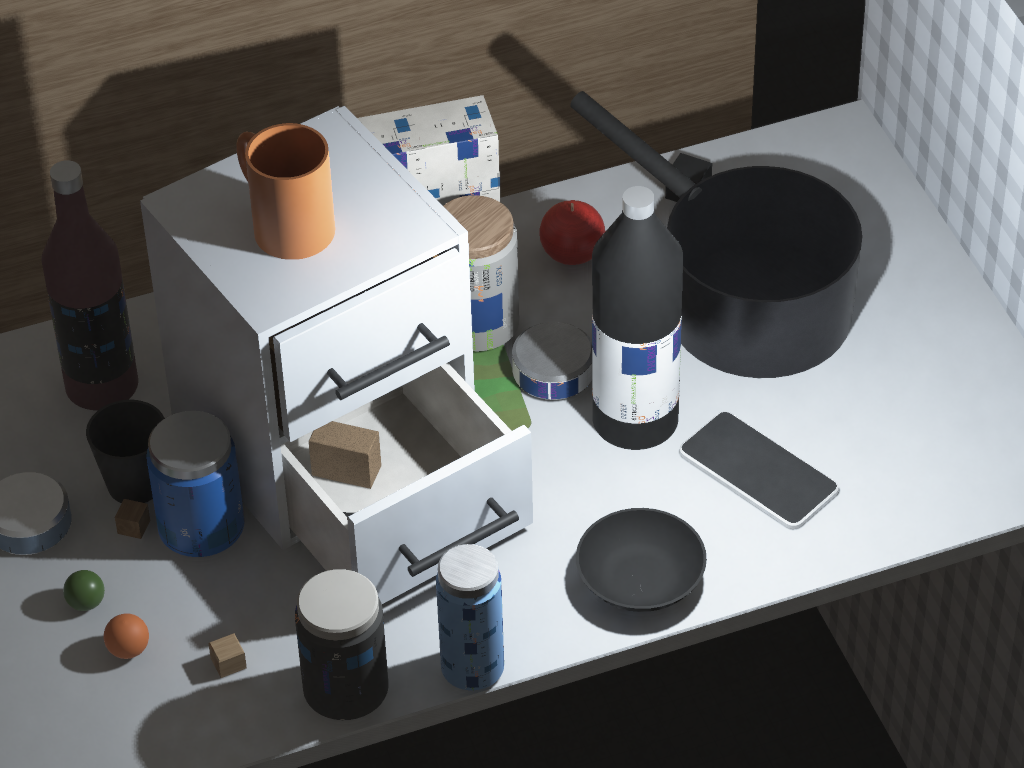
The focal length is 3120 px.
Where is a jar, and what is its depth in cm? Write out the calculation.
Location: (341, 645)
Endpoints: (298, 648), (384, 640)
Size in pixels = √((384 − 298)² + (648 − 640)²) = 86 px
Real size ≈ 7.9 cm
Depth = focal length × real size / size in pixels = 3120 × 7.9 / 86 = 286.6 cm
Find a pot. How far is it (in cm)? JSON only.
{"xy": [755, 259], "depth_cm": 332.5}
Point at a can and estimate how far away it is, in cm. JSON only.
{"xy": [32, 513], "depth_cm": 306.1}
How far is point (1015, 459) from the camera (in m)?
3.13
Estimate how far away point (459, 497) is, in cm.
296.7
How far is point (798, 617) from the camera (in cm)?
416.9
